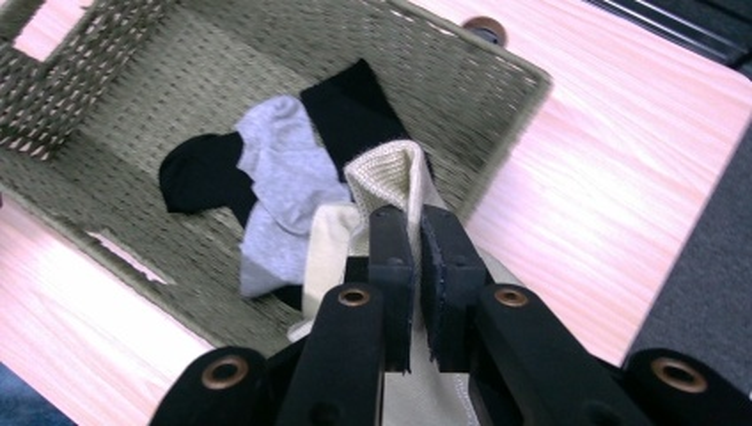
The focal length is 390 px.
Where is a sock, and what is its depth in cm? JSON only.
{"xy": [288, 165], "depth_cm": 35.1}
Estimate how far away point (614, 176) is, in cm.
35.0
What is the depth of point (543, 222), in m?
0.348
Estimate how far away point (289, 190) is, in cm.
34.0
